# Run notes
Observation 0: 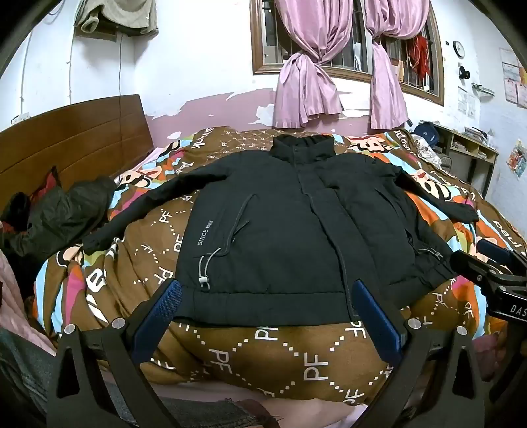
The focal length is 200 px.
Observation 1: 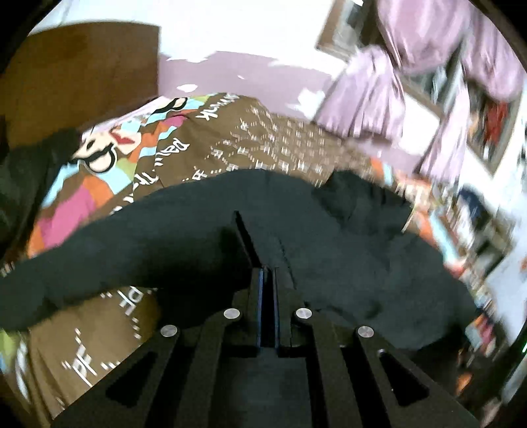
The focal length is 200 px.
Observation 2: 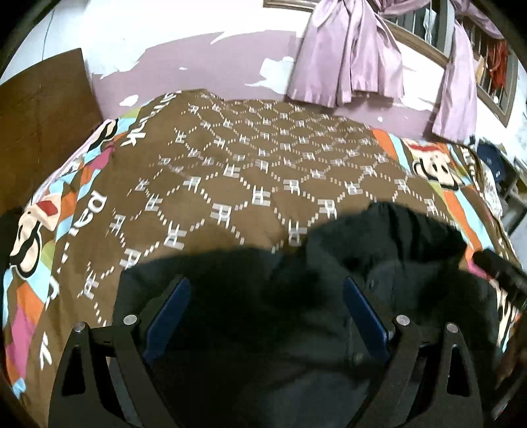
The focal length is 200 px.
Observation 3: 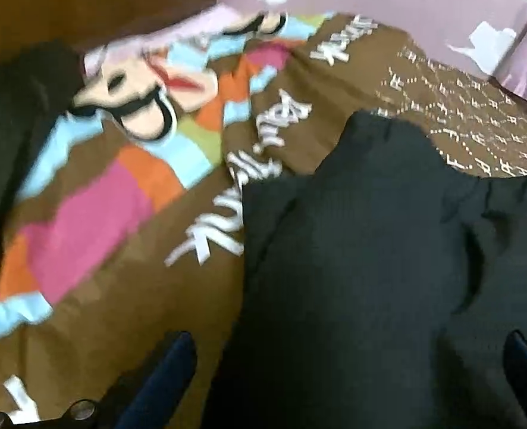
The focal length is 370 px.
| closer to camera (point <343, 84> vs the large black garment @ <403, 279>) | The large black garment @ <403, 279>. |
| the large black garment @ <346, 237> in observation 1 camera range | 35 cm. |
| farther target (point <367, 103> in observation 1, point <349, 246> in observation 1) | Point <367, 103> in observation 1. |
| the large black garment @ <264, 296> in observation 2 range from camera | 17 cm. |
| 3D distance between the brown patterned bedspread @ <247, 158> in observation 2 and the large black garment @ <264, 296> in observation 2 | 29 cm. |
